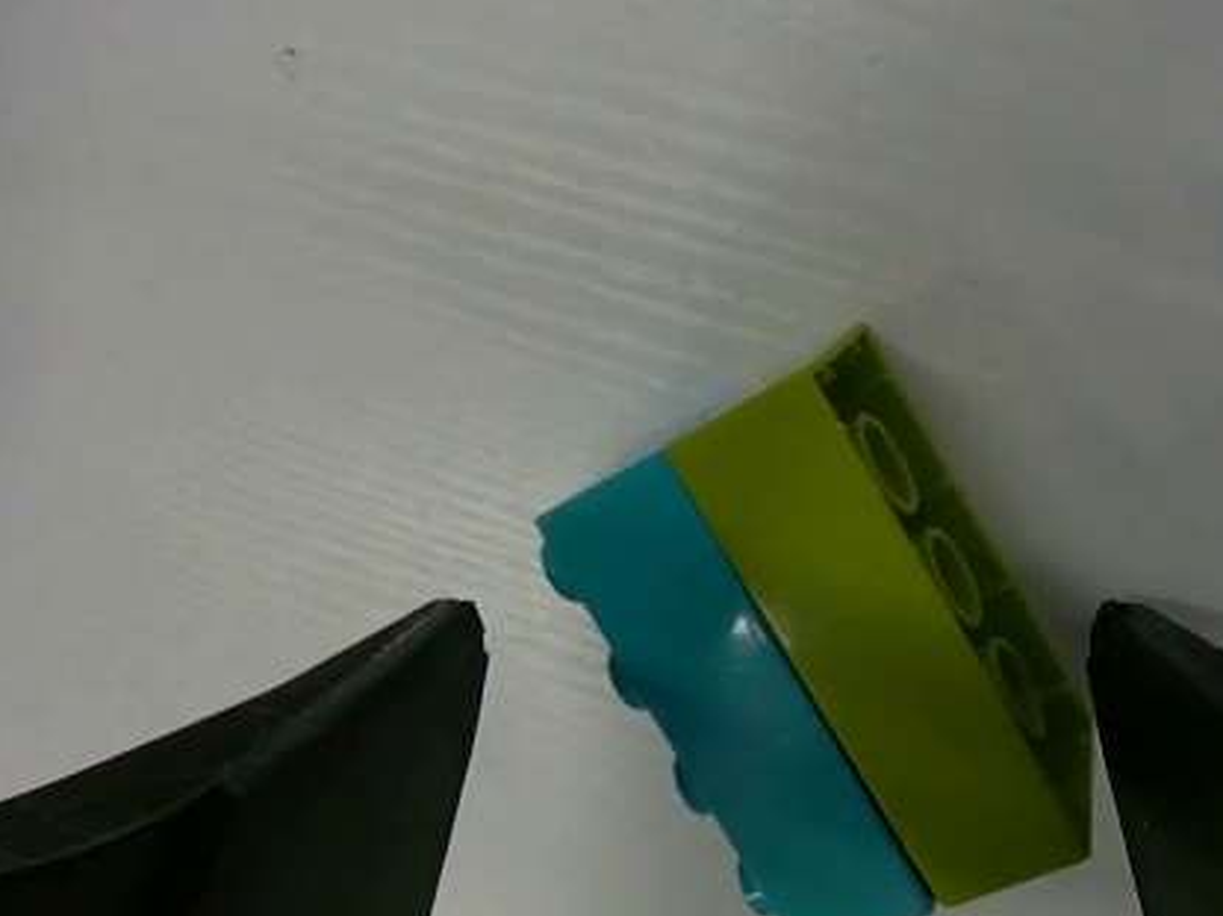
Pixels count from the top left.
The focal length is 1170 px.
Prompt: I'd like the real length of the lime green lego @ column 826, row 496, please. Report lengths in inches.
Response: 2.4 in

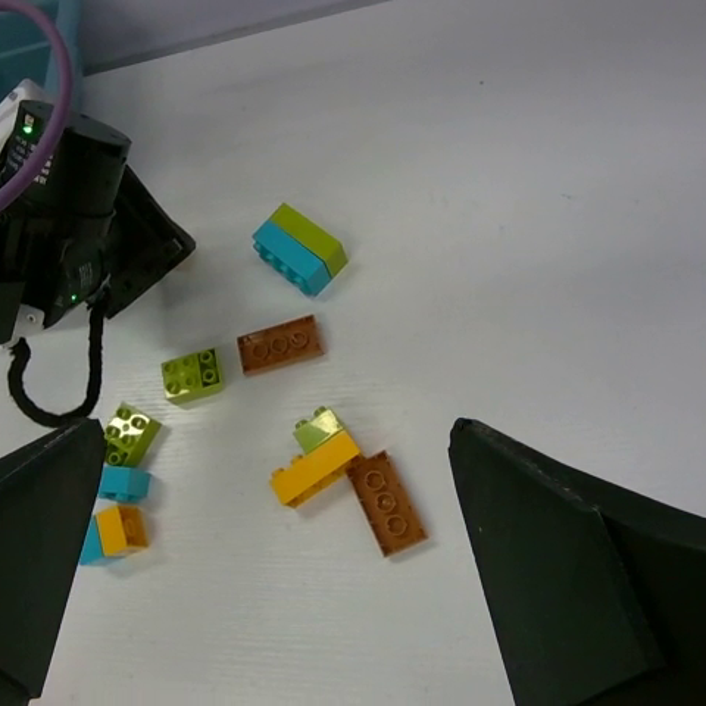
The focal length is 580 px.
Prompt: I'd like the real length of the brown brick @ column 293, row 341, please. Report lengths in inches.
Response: 2.5 in

